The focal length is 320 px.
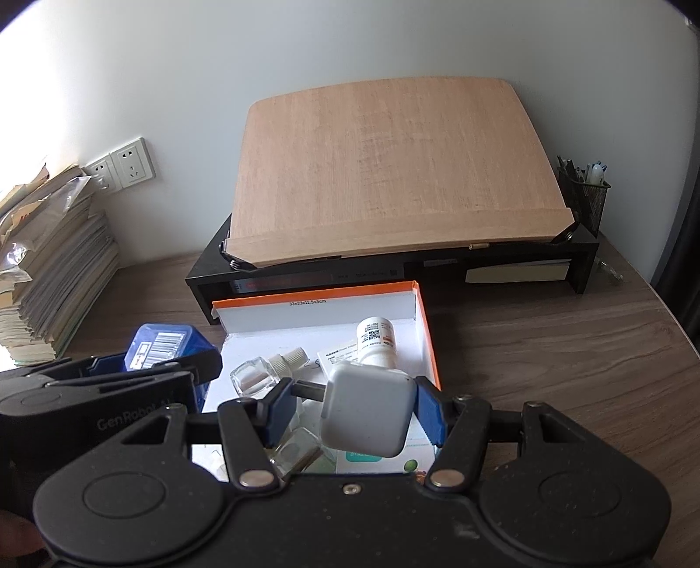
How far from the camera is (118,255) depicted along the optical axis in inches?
22.67

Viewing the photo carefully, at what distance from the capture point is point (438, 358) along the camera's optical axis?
308 millimetres

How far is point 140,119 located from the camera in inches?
15.78

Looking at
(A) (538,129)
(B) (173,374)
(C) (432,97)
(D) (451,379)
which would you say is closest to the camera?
(B) (173,374)

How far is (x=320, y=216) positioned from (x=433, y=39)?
0.314 m

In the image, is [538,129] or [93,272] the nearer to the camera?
[538,129]

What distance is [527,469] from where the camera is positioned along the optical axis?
0.177ft

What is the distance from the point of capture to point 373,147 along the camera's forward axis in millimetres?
348

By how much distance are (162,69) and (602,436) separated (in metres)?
0.731

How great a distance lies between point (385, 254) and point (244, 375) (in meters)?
0.176

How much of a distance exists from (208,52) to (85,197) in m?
0.371

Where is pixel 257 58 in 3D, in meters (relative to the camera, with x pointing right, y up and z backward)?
(-0.137, 0.357, -0.356)

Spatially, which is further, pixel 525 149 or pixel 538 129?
pixel 538 129

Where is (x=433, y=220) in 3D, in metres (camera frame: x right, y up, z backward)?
(0.079, 0.083, -0.304)

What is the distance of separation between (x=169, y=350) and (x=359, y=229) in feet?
0.685

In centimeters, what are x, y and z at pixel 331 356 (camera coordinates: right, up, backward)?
(-1.8, -4.5, -29.0)

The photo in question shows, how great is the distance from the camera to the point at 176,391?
0.115 meters

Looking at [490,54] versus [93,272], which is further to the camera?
[93,272]

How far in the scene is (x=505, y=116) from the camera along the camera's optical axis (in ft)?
1.110

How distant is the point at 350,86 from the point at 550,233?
32.4cm

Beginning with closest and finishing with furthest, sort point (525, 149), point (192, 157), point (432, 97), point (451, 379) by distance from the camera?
point (451, 379)
point (525, 149)
point (432, 97)
point (192, 157)

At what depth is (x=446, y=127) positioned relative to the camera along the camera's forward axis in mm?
344

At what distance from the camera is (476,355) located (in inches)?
11.90
